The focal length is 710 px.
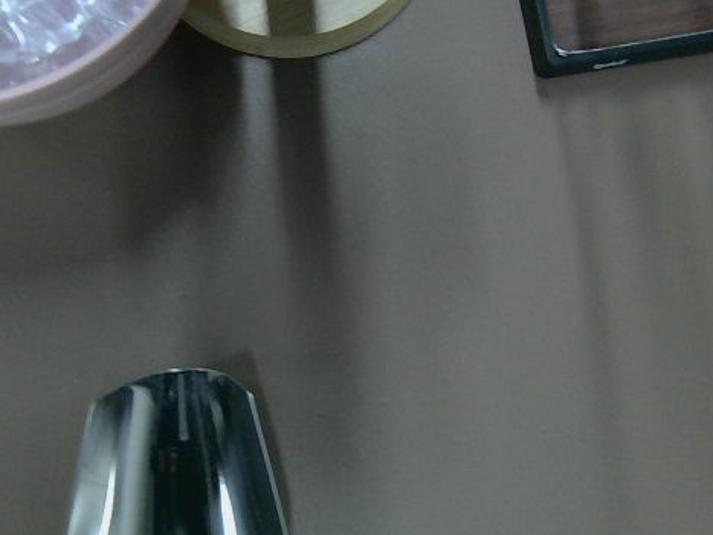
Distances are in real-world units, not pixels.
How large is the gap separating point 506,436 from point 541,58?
0.184 m

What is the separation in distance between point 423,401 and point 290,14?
196mm

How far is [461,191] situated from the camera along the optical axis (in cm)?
34.5

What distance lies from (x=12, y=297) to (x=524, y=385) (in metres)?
0.243

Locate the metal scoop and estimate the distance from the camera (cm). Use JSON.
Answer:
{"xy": [179, 531], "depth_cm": 28.8}

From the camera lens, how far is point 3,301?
322mm

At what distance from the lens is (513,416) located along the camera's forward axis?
0.332 meters

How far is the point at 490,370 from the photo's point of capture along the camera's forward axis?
0.334 meters

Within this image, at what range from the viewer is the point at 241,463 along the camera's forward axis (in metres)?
0.304

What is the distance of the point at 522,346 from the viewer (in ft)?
1.106

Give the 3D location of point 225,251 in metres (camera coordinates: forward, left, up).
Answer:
(0.333, 0.062, 0.008)

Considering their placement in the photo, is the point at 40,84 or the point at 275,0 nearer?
the point at 40,84

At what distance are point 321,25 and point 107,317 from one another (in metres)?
0.173

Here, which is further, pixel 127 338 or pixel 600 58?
pixel 600 58

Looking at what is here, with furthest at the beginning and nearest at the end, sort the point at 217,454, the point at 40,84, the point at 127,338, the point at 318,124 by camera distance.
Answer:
the point at 318,124 → the point at 127,338 → the point at 217,454 → the point at 40,84

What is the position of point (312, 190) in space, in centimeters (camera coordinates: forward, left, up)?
(34.0, 2.1, 3.7)

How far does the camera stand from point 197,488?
0.971ft

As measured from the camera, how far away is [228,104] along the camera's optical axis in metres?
0.343
